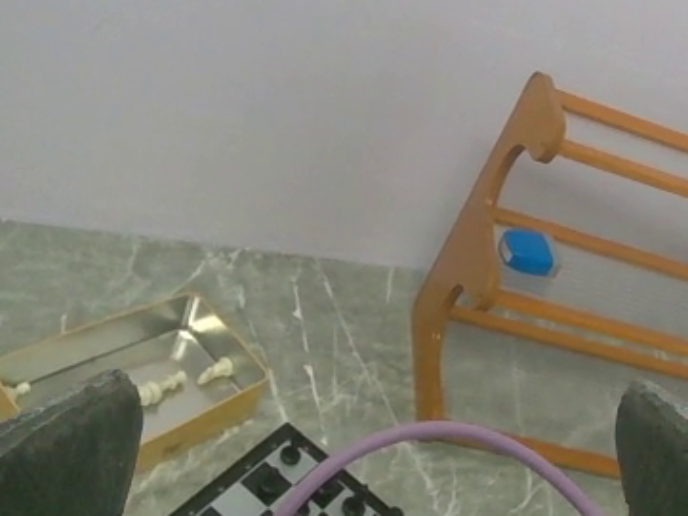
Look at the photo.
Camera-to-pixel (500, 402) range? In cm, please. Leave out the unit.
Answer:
83.2
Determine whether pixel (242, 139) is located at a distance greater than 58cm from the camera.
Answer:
yes
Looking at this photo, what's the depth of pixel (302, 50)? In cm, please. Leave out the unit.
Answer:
75.9
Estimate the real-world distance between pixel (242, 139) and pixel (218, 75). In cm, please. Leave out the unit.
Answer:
7.2
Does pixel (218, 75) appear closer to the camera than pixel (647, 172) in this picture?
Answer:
no
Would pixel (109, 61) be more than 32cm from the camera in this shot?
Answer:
yes
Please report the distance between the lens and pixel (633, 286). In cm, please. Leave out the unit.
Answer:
84.8
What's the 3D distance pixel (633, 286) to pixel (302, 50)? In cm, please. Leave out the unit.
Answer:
41.6
